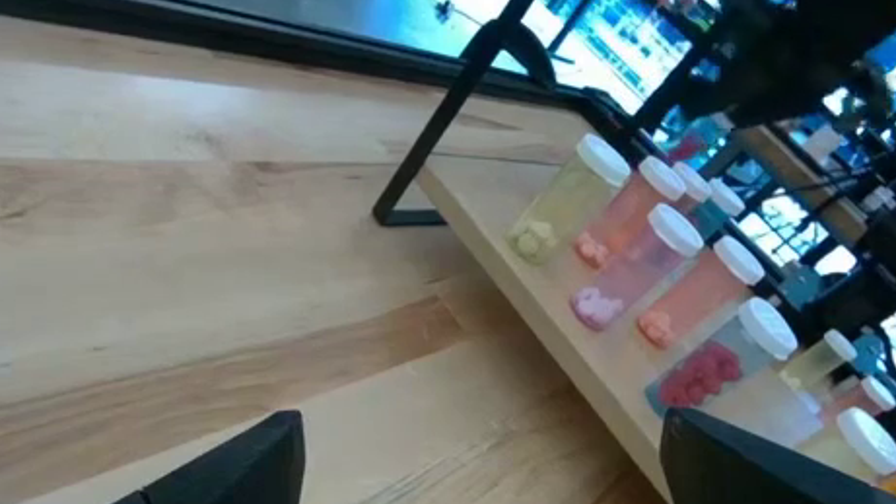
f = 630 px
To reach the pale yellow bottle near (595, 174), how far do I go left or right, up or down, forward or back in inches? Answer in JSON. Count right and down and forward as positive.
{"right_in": 2.5, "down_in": -1.0, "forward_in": 7.4}
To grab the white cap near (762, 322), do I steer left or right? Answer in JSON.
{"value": "right"}
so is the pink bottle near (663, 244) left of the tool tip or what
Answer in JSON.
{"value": false}
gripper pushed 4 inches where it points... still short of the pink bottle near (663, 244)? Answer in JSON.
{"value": true}
